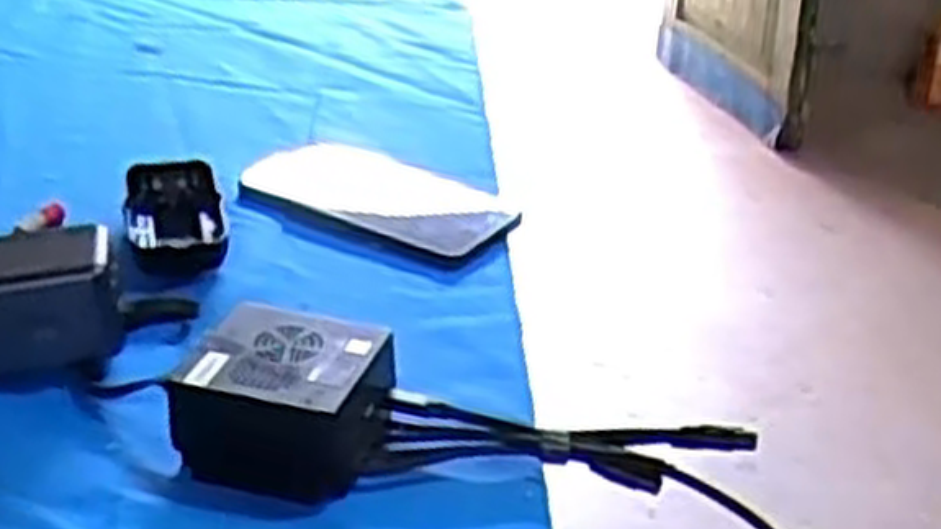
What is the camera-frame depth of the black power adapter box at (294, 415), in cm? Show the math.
Opposite edges: (163, 388), (394, 388)
Physical size parallel to the image plane ≈ 10.0 cm
Size in the image = 394 - 163 = 231 px
Focal length ≈ 1300 px
Distance = focal length × physical size / size in the image = 1300 × 10.0 / 231 = 56.3 cm
